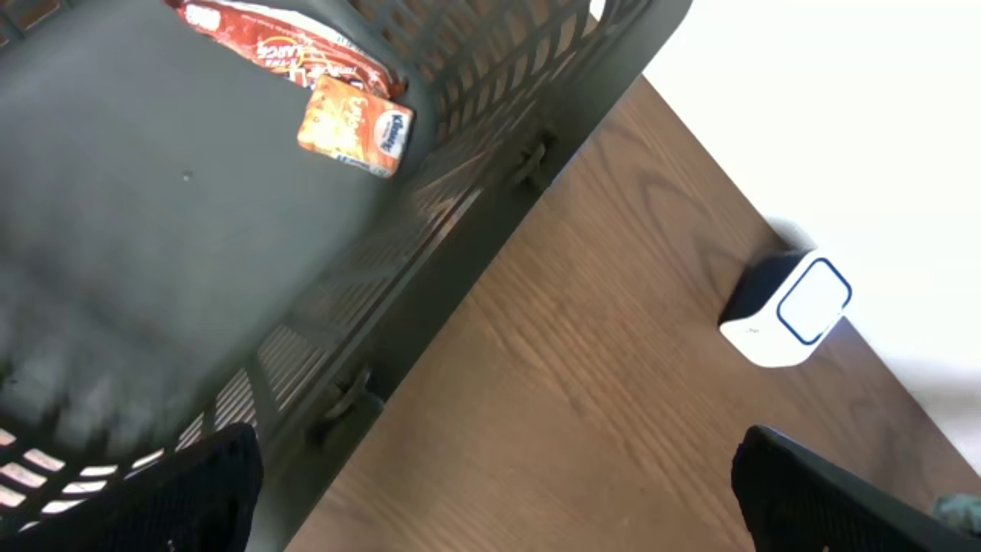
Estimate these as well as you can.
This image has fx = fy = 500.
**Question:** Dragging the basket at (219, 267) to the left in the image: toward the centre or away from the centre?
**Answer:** Away from the centre.

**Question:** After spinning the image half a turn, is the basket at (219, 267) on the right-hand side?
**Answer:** Yes.

